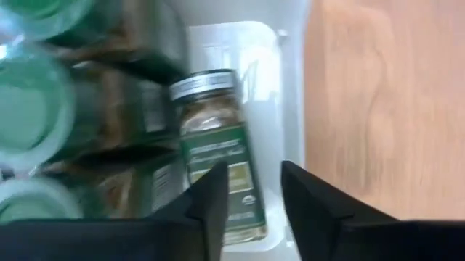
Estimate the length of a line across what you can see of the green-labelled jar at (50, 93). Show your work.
True size ≈ 3.5 cm
Edge pixels: (50, 56), (50, 162)
Apparent size = 162 − 56 = 106 px
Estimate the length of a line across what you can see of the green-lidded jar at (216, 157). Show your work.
True size ≈ 3.9 cm
Edge pixels: (186, 164), (251, 151)
Apparent size = √((251 − 186)² + (164 − 151)²) = 66 px
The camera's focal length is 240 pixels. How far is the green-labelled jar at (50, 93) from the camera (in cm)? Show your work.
Distance from the camera = focal length × true size / apparent size = 240 × 3.5 / 106 = 7.9 cm
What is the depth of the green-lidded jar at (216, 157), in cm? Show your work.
Distance from the camera = focal length × true size / apparent size = 240 × 3.9 / 66 = 14.2 cm
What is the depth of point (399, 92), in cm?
16.7
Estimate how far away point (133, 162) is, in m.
0.119
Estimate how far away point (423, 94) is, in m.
0.166
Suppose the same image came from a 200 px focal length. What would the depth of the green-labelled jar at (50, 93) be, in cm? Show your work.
Distance from the camera = focal length × true size / apparent size = 200 × 3.5 / 106 = 6.6 cm
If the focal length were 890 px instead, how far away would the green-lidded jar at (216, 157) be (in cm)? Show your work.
Distance from the camera = focal length × true size / apparent size = 890 × 3.9 / 66 = 52.6 cm
